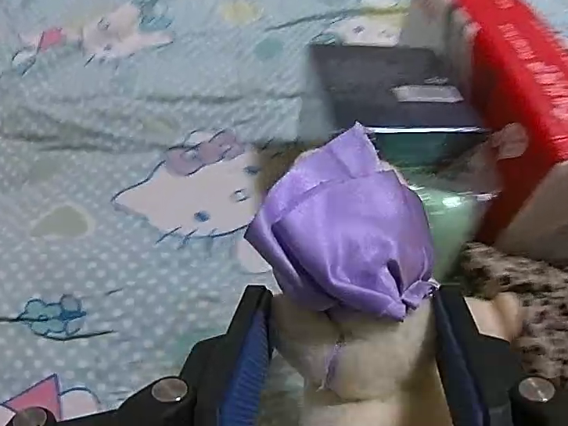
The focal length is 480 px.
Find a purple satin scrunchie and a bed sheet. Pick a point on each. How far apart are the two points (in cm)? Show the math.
Purple satin scrunchie: at (340, 233), depth ≈ 10.6 cm
Bed sheet: at (23, 119), depth ≈ 22.1 cm
Gap in the image plane ≈ 18.8 cm
Depth gap = 22.1 - 10.6 = 11.5 cm
Distance = sqrt(gap in the image plane^2 + depth gap^2) = sqrt(18.8^2 + 11.5^2) = 22.0 cm
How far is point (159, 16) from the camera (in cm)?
31.0
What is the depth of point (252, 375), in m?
0.093
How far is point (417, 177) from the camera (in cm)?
21.0
